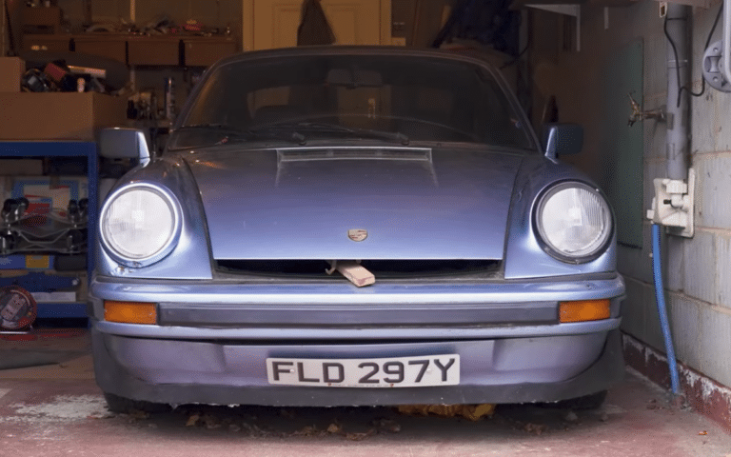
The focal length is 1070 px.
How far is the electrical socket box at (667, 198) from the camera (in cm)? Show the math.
Endpoints: (690, 168), (690, 237)
True span ~ 24.7 cm
Span in the image = 237 - 168 = 69 px
Distance = focal length * true span / span in the image = 1070 * 24.7 / 69 = 383.0 cm
